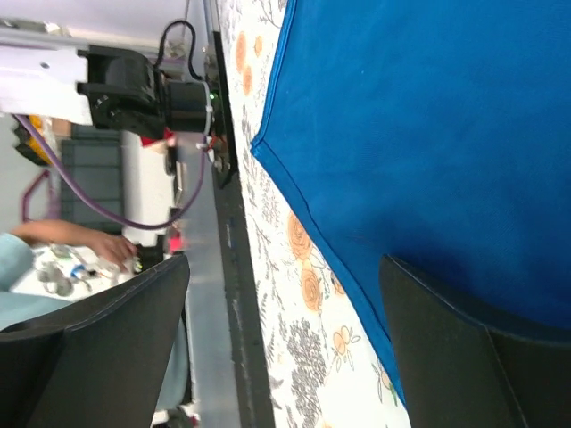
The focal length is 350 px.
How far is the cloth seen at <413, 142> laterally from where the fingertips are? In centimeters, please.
Just about 5.3 cm to the right.
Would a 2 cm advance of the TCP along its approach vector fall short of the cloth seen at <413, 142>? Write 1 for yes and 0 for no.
1
